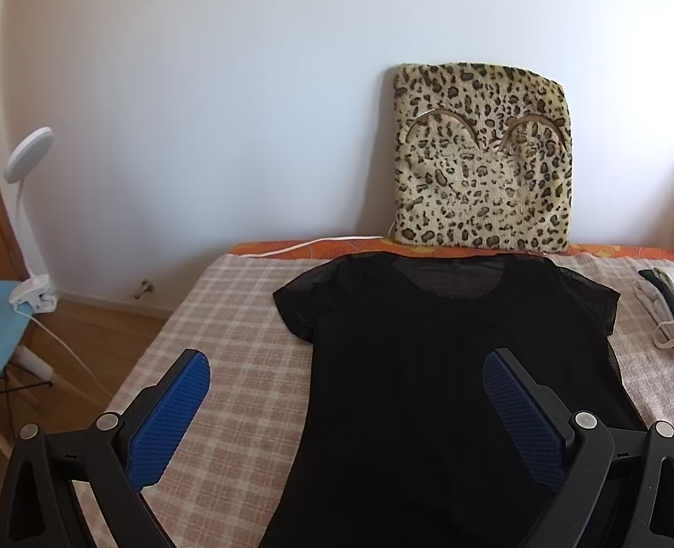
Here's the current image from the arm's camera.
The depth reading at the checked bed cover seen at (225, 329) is 46 centimetres.
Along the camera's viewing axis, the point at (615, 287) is 42 centimetres out.
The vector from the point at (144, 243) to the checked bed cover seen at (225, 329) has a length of 65 centimetres.
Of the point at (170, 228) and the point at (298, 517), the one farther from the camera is the point at (170, 228).
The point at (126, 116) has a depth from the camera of 69 centimetres.
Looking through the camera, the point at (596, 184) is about 57 centimetres away.
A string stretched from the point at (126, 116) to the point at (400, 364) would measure 90 centimetres.
